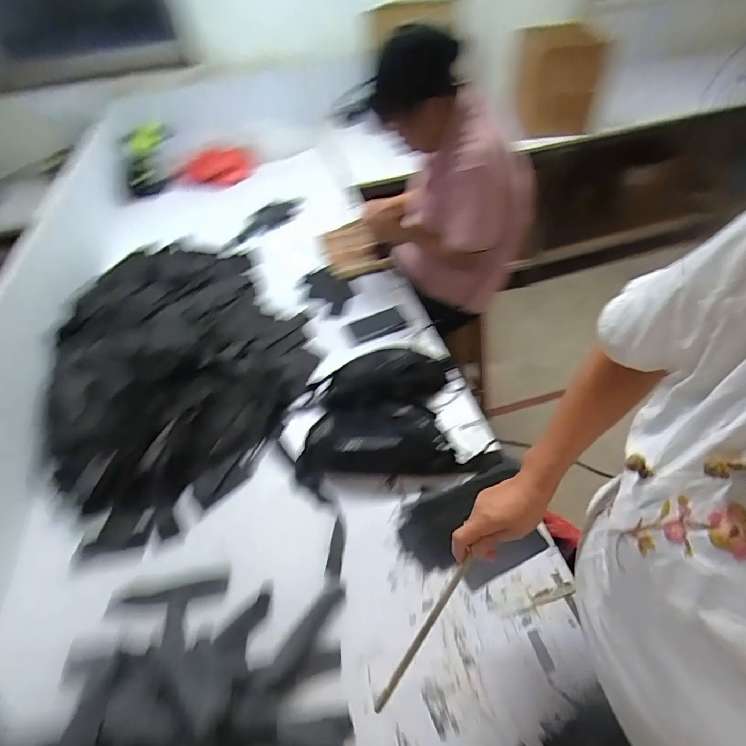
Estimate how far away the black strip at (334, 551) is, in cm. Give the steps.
Edge pixels: (340, 516), (330, 578)
Physical span ≈ 10.1 cm
Span in the image = √((340 - 330)² + (578 - 516)²) = 63 px
Focal length ≈ 430 px
Depth = focal length × physical span / span in the image = 430 × 10.1 / 63 = 68.9 cm
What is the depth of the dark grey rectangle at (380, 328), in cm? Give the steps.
Edge pixels: (349, 335), (403, 316)
Physical span ≈ 14.8 cm
Span in the image = √((403 - 349)² + (335 - 316)²) = 57 px
Depth = focal length × physical span / span in the image = 430 × 14.8 / 57 = 111.6 cm
